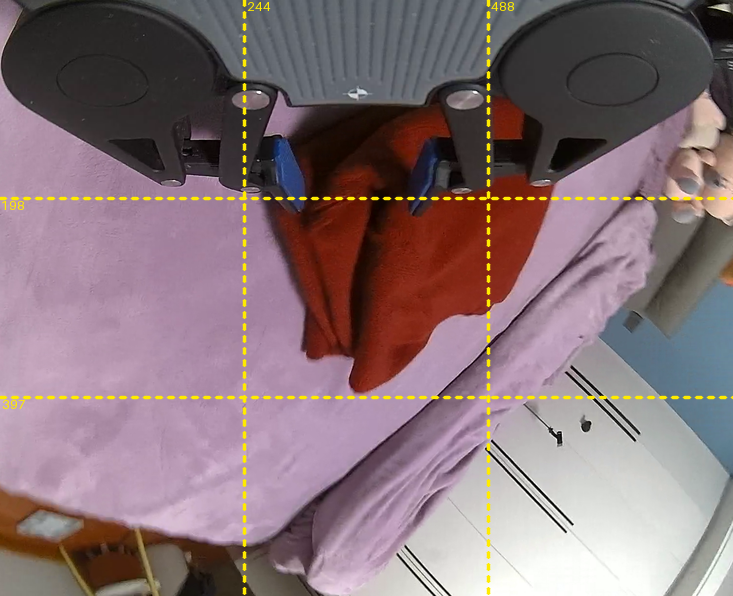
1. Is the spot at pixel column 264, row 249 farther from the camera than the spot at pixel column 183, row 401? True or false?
false
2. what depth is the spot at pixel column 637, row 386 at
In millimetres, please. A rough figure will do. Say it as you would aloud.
one thousand nine hundred eighty-nine millimetres
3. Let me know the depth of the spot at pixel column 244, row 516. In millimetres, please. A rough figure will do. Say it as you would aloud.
four hundred ninety-four millimetres
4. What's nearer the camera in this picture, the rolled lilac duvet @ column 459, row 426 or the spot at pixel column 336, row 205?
the spot at pixel column 336, row 205
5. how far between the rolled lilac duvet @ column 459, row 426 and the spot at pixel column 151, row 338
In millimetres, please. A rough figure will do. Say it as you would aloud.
six hundred seventy-three millimetres
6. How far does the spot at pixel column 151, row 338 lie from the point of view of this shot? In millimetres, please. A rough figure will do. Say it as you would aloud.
one hundred eighty-eight millimetres
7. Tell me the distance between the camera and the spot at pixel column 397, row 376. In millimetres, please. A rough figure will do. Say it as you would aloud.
five hundred three millimetres
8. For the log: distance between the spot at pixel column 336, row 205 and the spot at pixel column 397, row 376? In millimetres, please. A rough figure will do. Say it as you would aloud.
three hundred eighty-one millimetres
